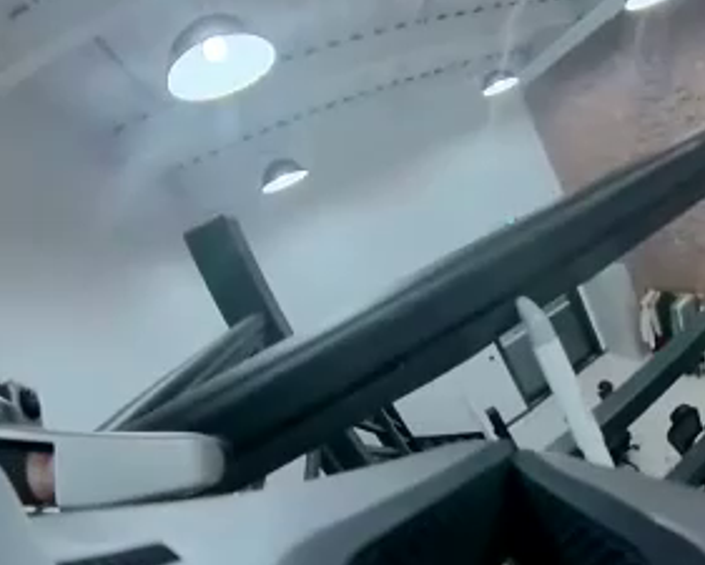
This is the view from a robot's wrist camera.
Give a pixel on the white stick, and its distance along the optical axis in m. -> (558, 375), 0.254 m
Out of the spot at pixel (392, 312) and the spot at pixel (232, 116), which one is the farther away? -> spot at pixel (232, 116)
